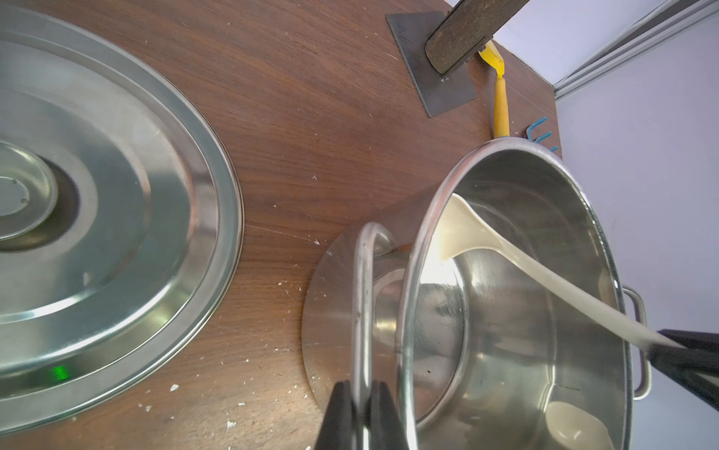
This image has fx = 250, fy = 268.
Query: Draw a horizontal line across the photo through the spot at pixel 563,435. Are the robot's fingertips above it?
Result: Yes.
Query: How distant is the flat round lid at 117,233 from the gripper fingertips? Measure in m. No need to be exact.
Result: Distance from the claw tips to the flat round lid at 117,233 is estimated at 0.21m.
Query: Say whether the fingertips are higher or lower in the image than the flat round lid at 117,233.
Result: The fingertips are lower in the image.
